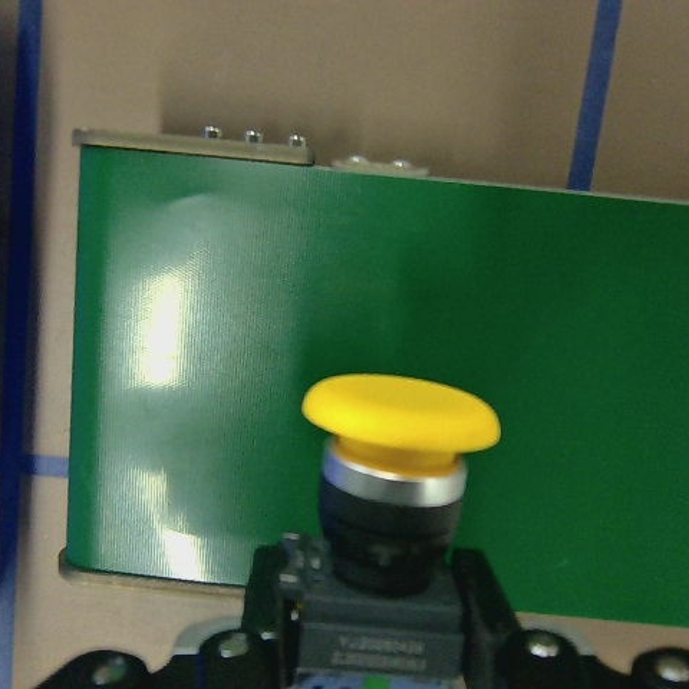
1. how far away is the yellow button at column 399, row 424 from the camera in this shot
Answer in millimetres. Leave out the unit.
141
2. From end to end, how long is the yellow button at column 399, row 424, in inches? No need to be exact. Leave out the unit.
2
